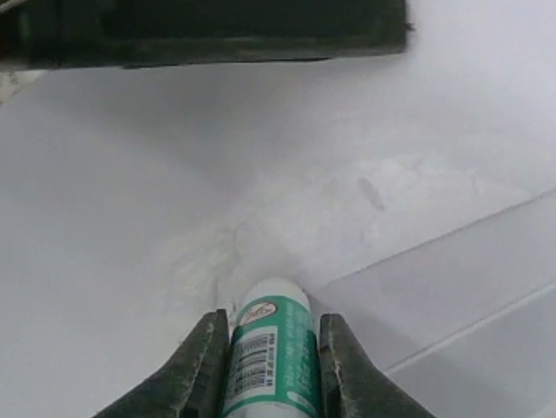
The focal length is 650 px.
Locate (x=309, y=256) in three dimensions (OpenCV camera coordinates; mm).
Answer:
(8, 12, 164)

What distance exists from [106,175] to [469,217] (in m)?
0.093

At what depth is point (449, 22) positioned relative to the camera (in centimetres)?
15.0

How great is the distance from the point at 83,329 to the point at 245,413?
90mm

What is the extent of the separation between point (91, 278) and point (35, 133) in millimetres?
41

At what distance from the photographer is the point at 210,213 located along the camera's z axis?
16.7 cm

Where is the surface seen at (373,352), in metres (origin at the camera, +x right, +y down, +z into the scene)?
(0.025, 0.037, 0.165)

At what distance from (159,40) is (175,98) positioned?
64mm

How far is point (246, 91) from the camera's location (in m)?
0.160

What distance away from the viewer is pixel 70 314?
17.8cm

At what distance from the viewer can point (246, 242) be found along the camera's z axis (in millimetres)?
166

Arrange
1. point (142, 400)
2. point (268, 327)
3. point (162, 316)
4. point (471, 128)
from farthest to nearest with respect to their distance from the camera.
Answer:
point (162, 316)
point (471, 128)
point (268, 327)
point (142, 400)

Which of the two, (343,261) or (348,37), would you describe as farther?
(343,261)

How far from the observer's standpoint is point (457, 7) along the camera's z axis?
0.149 meters

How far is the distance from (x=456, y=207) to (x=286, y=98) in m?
0.049

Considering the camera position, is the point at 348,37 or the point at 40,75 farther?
the point at 40,75

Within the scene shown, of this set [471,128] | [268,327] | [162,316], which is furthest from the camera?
[162,316]

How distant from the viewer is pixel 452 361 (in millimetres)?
162

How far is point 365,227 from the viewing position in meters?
0.160

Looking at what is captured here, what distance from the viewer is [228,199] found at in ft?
0.542

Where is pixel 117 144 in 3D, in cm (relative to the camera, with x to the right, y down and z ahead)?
(-4.1, -1.6, 16.8)

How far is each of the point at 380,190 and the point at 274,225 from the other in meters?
0.028

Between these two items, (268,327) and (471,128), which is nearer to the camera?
(268,327)
